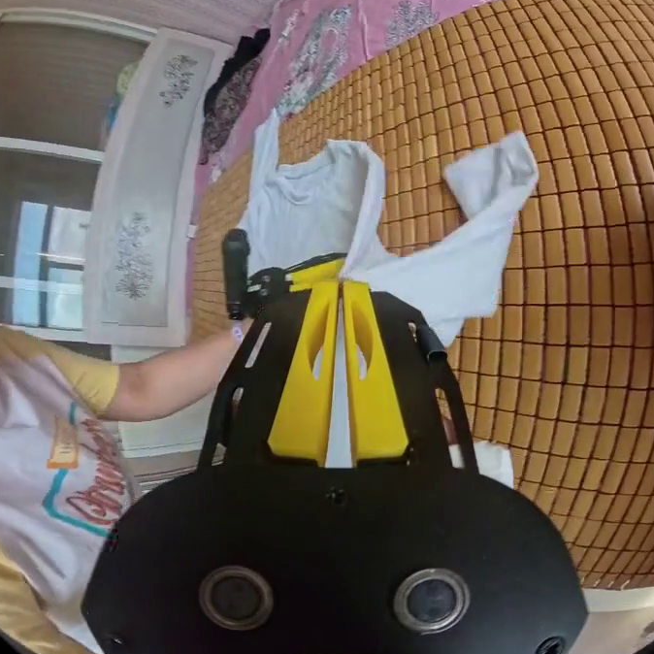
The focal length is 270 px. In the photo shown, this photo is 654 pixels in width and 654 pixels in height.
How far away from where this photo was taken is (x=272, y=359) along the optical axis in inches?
3.27

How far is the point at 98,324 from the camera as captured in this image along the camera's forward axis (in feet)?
3.379

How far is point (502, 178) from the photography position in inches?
8.06

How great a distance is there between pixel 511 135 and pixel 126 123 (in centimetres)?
157.2

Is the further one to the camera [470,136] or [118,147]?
[118,147]

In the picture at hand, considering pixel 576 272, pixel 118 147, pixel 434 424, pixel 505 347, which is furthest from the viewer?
pixel 118 147

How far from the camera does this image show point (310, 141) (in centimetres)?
46.2

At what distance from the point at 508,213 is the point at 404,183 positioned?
0.153 meters

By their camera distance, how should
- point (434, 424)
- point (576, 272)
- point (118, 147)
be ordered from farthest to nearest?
point (118, 147), point (576, 272), point (434, 424)

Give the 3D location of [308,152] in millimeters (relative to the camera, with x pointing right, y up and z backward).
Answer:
(-41, 340, -466)

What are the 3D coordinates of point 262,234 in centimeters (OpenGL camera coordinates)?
(-15.3, 21.3, -60.3)

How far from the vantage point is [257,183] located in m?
0.605

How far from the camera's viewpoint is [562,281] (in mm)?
188

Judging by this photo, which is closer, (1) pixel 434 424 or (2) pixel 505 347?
(1) pixel 434 424

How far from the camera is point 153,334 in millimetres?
1202

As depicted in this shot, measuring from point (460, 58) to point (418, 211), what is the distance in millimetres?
223

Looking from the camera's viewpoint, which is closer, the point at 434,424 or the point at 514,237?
the point at 434,424

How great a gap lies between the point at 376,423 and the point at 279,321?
0.157 ft

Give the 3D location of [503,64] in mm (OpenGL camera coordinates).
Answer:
(204, 291, -173)

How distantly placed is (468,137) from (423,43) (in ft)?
0.655

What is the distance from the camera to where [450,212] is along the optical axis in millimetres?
267

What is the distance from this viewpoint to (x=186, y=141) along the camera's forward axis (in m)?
1.079

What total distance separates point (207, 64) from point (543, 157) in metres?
1.769
